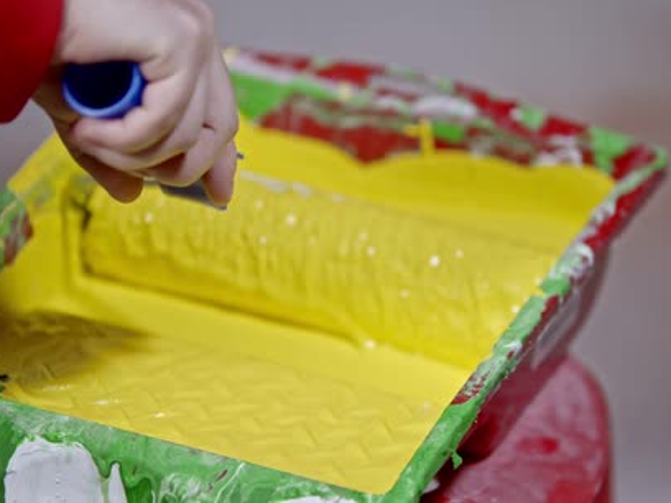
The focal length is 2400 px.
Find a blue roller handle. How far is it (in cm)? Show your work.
Pixel: (114, 101)
Opposite edges: (79, 64), (209, 204)
Apparent size = sqrt((209 - 79)^2 + (204 - 64)^2) = 191 px
Real size: about 7.7 cm
Distance from the camera = focal length * real size / apparent size = 2400 * 7.7 / 191 = 96.8 cm
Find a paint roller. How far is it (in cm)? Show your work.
Pixel: (319, 263)
Opposite edges: (83, 230), (527, 296)
Apparent size = sqrt((527 - 83)^2 + (296 - 230)^2) = 449 px
Real size: about 23.6 cm
Distance from the camera = focal length * real size / apparent size = 2400 * 23.6 / 449 = 126.1 cm
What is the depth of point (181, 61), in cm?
96.2
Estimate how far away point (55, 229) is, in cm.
126.9
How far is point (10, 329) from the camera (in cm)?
119.6
